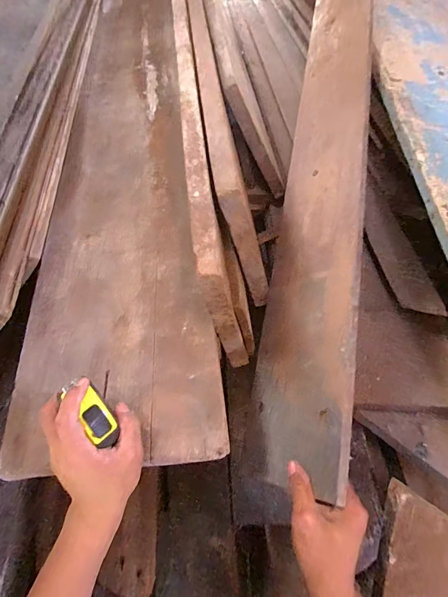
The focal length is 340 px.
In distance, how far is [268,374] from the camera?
0.56 meters

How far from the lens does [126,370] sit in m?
0.47

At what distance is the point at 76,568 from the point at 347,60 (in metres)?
0.99

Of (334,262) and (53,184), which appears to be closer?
(334,262)

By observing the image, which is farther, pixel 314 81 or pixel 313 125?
pixel 314 81

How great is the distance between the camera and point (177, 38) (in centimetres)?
71.1

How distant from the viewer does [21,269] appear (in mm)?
503

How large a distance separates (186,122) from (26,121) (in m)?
0.47

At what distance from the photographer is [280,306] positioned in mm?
602

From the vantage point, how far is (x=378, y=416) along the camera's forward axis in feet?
2.10

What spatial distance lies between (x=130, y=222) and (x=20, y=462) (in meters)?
0.40

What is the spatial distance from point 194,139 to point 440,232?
39.1 centimetres

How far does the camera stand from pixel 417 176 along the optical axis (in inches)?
22.30

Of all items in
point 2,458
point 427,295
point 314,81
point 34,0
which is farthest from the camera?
point 34,0

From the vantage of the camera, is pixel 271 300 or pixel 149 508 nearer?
pixel 271 300

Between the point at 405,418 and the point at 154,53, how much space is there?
3.611 feet

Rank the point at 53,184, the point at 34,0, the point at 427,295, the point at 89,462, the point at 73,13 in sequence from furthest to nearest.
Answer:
the point at 73,13 → the point at 34,0 → the point at 427,295 → the point at 53,184 → the point at 89,462

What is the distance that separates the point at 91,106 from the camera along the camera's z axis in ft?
2.74

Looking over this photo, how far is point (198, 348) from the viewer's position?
47.3cm

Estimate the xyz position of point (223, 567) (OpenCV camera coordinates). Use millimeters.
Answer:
(-3, 508, 659)

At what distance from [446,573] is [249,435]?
38.9cm

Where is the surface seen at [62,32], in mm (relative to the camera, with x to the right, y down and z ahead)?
(-498, -821, 1023)

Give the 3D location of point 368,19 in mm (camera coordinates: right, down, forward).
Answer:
(313, -610, 747)
